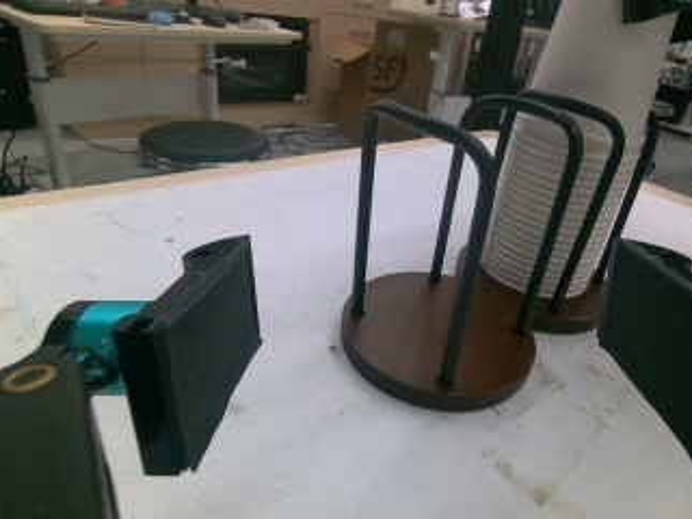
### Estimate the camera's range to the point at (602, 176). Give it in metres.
Looks like 0.231 metres.

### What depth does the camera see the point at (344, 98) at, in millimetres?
2833 millimetres.

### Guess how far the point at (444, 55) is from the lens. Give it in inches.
Estimated at 91.3 inches.

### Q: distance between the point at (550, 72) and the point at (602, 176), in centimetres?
6.7 centimetres

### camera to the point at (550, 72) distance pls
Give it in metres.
Maybe 0.251 metres.

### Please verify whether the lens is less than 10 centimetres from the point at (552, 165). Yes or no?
no

